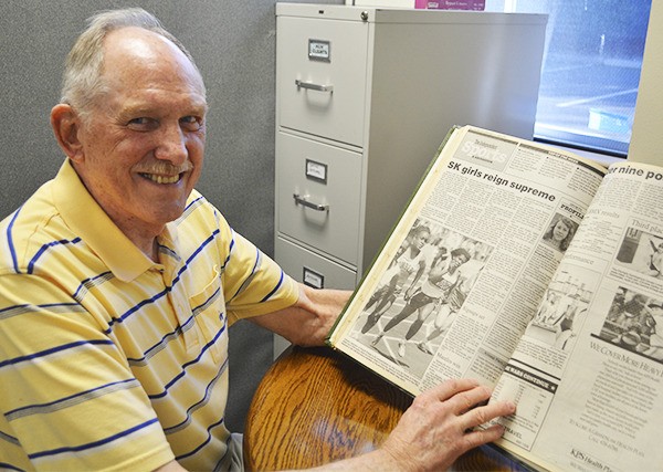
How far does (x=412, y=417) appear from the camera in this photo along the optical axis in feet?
3.24

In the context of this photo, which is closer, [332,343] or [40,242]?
[40,242]

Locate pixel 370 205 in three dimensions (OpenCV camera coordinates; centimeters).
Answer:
(9, -7, 169)

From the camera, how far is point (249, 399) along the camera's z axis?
209cm

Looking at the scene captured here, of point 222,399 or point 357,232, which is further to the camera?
point 357,232

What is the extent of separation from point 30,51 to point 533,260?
109cm

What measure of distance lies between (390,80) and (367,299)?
0.67 metres

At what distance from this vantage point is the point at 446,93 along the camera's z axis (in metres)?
1.73

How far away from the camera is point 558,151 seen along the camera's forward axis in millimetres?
1076

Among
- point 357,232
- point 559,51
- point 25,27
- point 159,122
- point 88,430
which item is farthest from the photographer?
point 559,51

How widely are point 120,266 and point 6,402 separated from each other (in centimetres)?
22

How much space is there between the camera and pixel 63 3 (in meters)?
1.50

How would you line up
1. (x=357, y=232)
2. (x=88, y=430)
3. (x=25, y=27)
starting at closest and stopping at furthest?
(x=88, y=430)
(x=25, y=27)
(x=357, y=232)

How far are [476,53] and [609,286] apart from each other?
97 cm

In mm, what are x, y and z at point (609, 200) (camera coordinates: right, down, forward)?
(374, -48, 970)

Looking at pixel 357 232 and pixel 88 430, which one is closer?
pixel 88 430

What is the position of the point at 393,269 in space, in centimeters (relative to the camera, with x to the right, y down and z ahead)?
(10, 5, 115)

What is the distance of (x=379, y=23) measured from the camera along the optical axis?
1571 mm

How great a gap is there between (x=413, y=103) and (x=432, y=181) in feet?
1.81

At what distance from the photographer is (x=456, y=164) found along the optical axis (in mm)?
1167

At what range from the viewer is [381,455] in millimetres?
958

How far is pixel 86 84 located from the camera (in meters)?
1.00

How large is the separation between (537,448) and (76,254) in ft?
2.11
